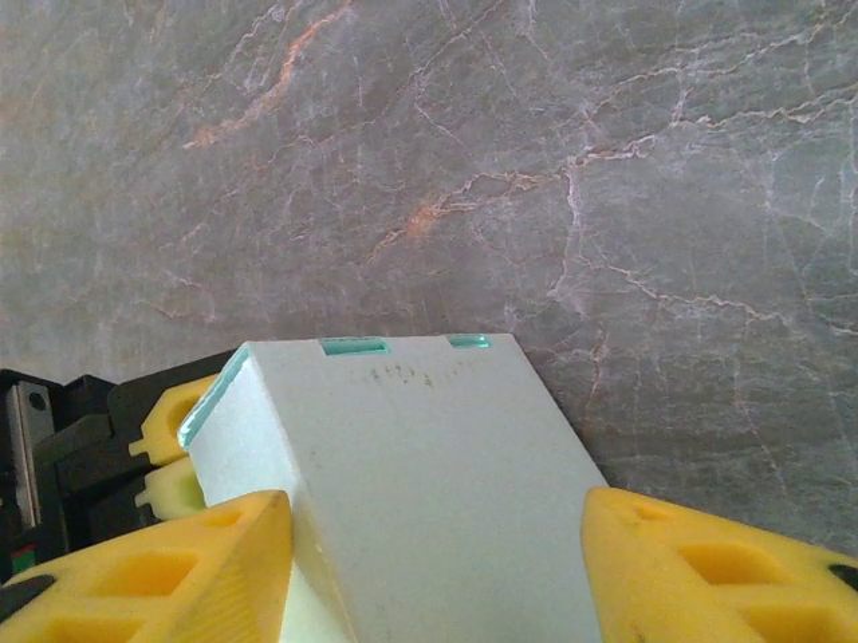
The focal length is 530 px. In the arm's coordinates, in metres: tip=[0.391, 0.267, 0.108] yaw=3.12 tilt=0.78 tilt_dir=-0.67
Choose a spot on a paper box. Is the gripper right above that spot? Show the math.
Paper box: pixel (416, 482)
Going straight down, the gripper lands at: (611, 428)
Gap right in the image: about -0.013 m
Gap up in the image: about 0.001 m
Image right, in the arm's axes = (cos(yaw), sin(yaw)) = (cos(3.12), sin(3.12)) = (-1.000, 0.022)
Image up, in the arm's axes = (-sin(yaw), cos(yaw)) = (-0.022, -1.000)
Move = gap right * image right + gap up * image up = -0.013 * (-1.000, 0.022) + 0.001 * (-0.022, -1.000) = (0.013, -0.001) m
Target = tip + move = (0.391, 0.267) + (0.013, -0.001) = (0.404, 0.266) m
Length of the move = sqrt(0.013^2 + (-0.001)^2) = 0.013 m
Lined up (within 0.02 m)? 0.013 < 0.02, so yes
